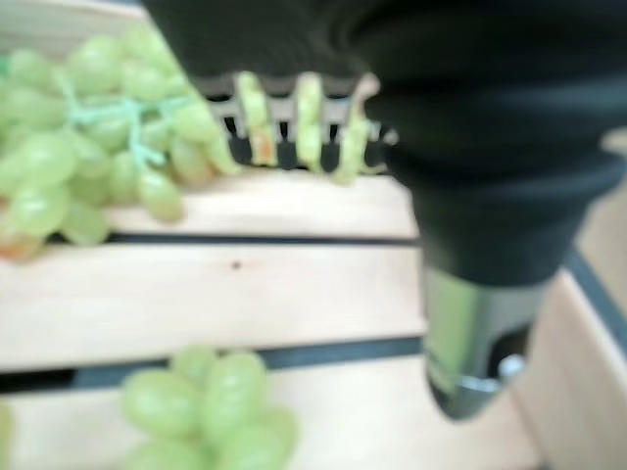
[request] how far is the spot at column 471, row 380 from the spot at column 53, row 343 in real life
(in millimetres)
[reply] 191 mm
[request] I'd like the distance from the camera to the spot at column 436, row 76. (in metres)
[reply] 0.047 m
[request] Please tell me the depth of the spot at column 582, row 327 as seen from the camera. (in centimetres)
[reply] 14.3 cm
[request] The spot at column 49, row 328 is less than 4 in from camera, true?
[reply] no
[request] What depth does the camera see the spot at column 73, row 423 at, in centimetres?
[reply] 14.2 cm
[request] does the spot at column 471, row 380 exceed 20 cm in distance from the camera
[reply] no
